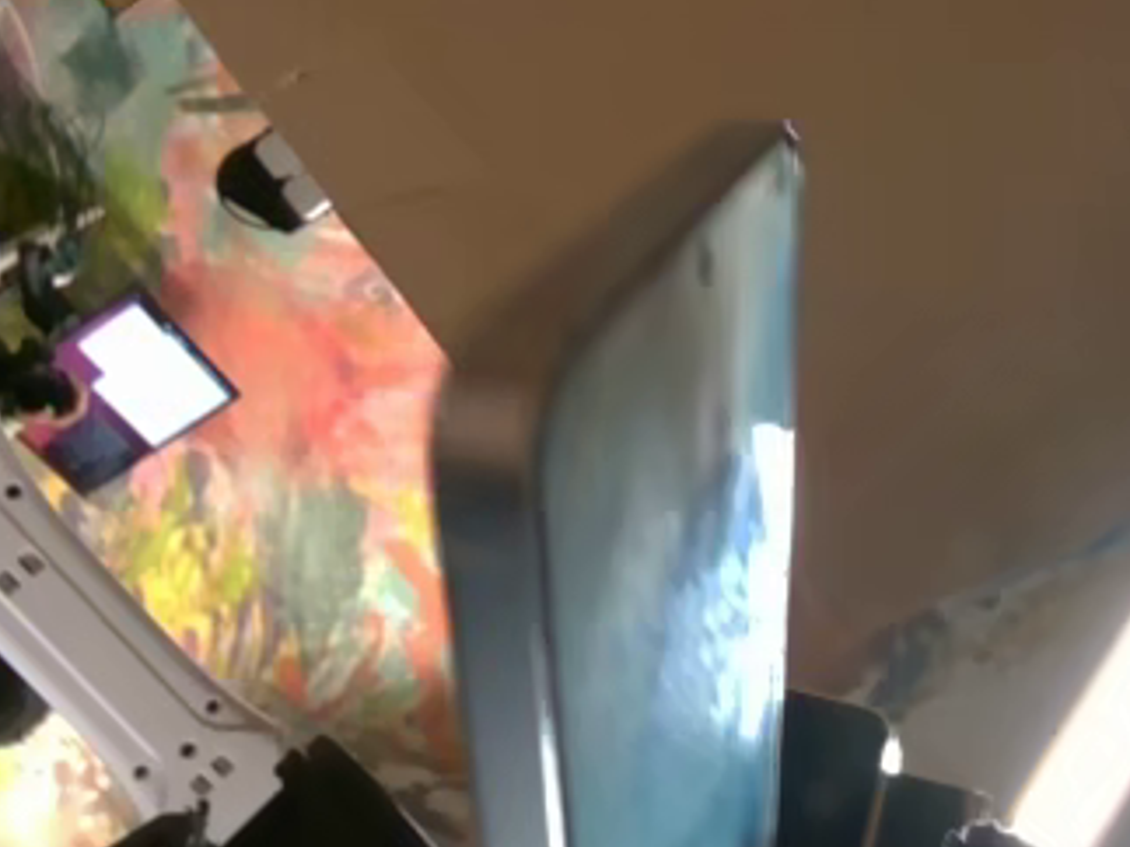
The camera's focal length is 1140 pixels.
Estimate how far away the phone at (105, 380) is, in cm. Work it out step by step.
Real size ≈ 31.3 cm
Opposite edges: (72, 329), (152, 452)
Size in pixels = √((152 - 72)² + (452 - 329)²) = 147 px
Distance = focal length × real size / size in pixels = 1140 × 31.3 / 147 = 242.7 cm
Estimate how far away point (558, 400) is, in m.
0.069
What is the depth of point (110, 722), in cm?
42.3
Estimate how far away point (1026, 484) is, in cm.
97.3
